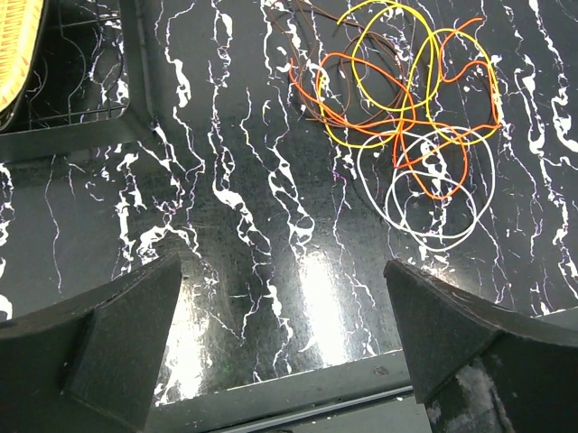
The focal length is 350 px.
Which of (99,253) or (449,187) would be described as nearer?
(99,253)

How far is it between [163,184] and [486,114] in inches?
13.99

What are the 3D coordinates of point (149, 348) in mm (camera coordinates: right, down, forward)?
(-45, 41, 112)

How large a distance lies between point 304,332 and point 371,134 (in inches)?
8.34

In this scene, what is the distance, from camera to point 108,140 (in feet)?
1.019

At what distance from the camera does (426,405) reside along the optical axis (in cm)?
11.0

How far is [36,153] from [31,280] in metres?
0.113

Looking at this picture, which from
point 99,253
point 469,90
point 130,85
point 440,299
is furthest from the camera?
point 469,90

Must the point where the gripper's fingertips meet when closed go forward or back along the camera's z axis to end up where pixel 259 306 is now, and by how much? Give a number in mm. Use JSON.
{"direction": "forward", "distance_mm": 181}

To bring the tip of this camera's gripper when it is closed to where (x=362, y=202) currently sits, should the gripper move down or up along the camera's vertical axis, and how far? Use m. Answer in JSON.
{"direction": "up", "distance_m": 0.037}

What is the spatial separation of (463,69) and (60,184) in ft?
1.438

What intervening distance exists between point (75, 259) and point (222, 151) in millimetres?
168

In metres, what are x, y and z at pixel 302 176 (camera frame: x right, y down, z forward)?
(0.012, -0.044, 0.354)

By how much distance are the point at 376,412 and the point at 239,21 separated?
41.7 cm

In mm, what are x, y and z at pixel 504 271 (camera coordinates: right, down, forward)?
(223, 54, 364)

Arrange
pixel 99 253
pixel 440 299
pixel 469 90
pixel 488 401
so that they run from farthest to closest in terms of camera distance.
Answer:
pixel 469 90, pixel 99 253, pixel 440 299, pixel 488 401

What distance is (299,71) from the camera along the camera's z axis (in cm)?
37.2

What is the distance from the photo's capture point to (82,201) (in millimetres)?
326

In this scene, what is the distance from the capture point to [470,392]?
3.33 inches

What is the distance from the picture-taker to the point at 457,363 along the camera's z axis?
9.1cm

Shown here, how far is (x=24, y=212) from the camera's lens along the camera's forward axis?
1.045ft

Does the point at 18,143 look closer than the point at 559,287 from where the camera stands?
Yes

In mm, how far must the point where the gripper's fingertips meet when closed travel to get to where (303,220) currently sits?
200

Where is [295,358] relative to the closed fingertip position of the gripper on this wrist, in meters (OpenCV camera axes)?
(0.007, 0.110, 0.177)

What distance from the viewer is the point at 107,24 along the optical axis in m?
0.355

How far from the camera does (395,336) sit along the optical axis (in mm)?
341

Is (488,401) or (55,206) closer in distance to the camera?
(488,401)
